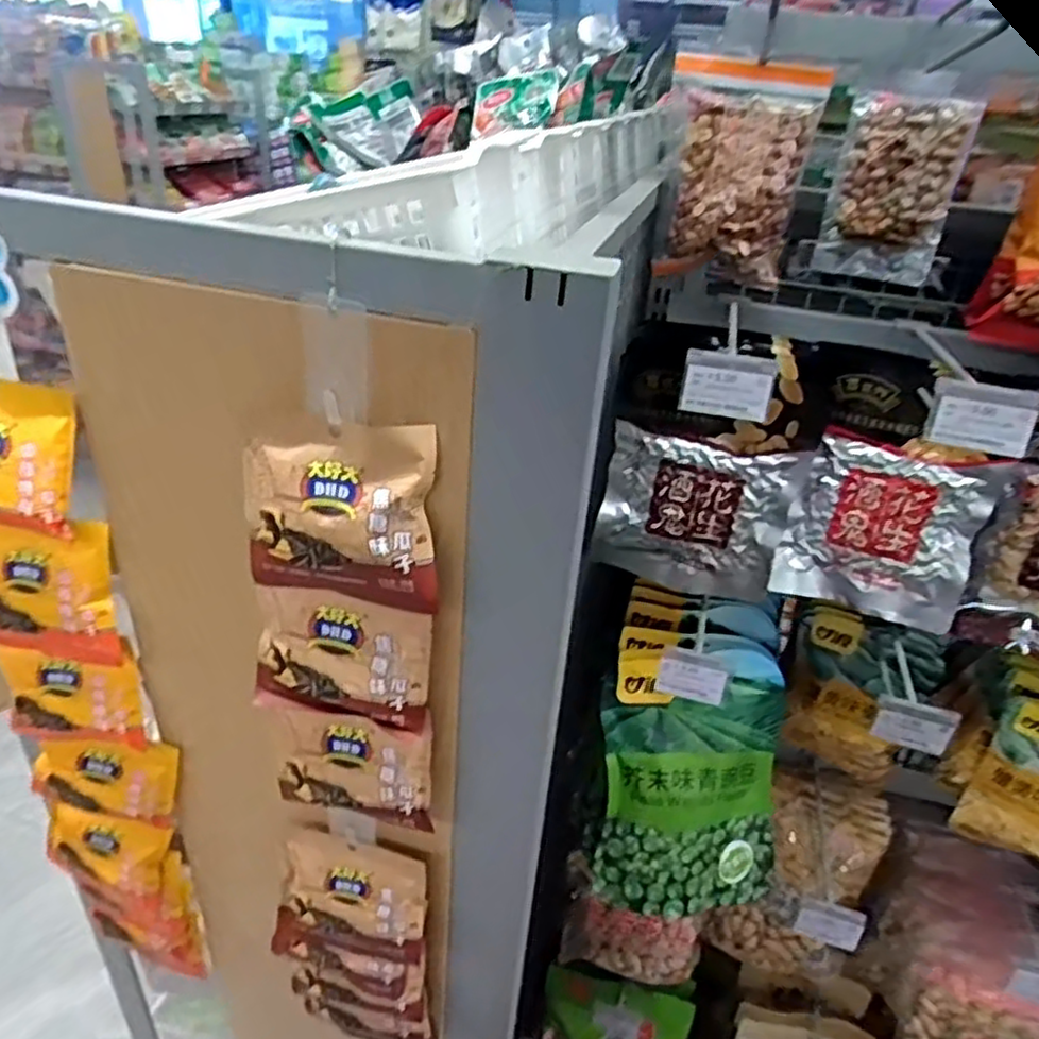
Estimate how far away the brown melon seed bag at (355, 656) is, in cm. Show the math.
Opposite edges: (260, 633), (430, 674)
Actual span ≈ 10.6 cm
Span in pixels = √((430 − 260)² + (674 − 633)²) = 175 px
Focal length ≈ 760 px
Distance = focal length × actual span ÷ span in pixels = 760 × 10.6 ÷ 175 = 46.0 cm
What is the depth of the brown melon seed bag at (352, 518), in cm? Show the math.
Opposite edges: (246, 518), (429, 518)
Actual span ≈ 10.0 cm
Span in pixels = 429 − 246 = 183 px
Distance = focal length × actual span ÷ span in pixels = 760 × 10.0 ÷ 183 = 41.5 cm
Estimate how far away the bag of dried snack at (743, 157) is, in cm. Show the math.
Opposite edges: (769, 61), (746, 287)
Actual span ≈ 19.1 cm
Span in pixels = √((769 − 746)² + (287 − 61)²) = 227 px
Distance = focal length × actual span ÷ span in pixels = 760 × 19.1 ÷ 227 = 63.9 cm
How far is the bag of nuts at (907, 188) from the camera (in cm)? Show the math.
Opposite edges: (921, 96), (870, 281)
Actual span ≈ 15.3 cm
Span in pixels = √((921 − 870)² + (281 − 96)²) = 192 px
Distance = focal length × actual span ÷ span in pixels = 760 × 15.3 ÷ 192 = 60.6 cm
